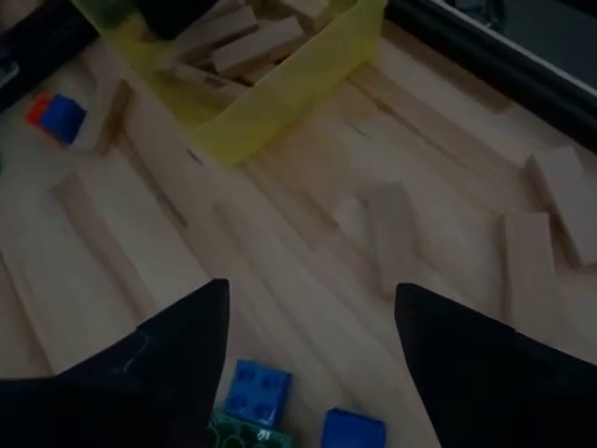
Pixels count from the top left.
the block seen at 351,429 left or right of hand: Right
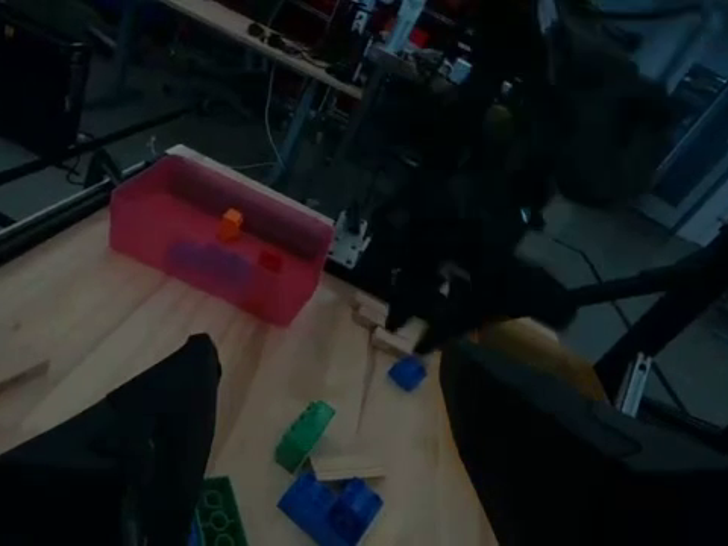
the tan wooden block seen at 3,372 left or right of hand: Left
